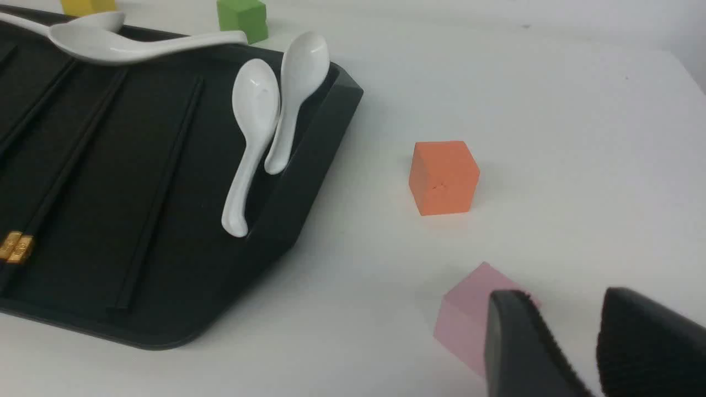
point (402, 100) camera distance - 45.4 cm
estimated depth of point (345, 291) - 29.1 cm
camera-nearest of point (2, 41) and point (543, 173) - Point (543, 173)
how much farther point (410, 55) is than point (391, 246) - 20.3 cm
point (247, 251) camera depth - 27.4 cm
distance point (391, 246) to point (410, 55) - 27.5 cm
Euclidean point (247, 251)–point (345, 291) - 6.1 cm
